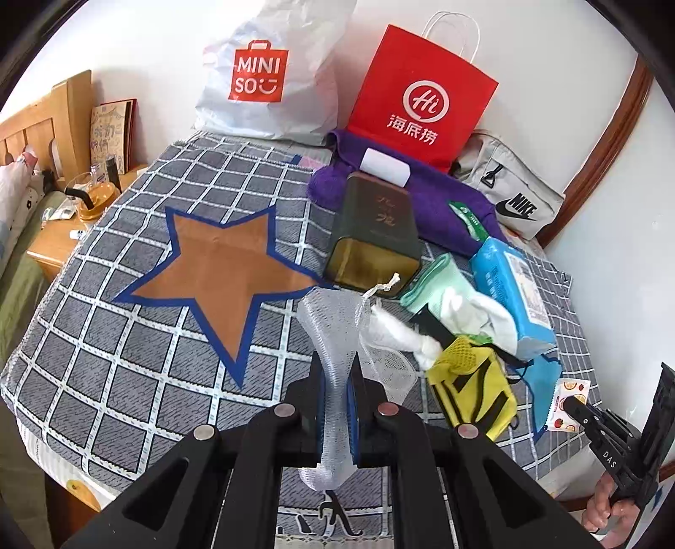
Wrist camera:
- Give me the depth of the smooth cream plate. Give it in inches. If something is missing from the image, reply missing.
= missing
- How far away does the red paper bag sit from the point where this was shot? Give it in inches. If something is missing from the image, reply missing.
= 13.5
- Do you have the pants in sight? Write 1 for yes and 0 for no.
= 0
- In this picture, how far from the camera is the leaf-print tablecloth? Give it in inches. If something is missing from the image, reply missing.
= missing
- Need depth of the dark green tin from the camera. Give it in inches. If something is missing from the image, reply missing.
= 8.4
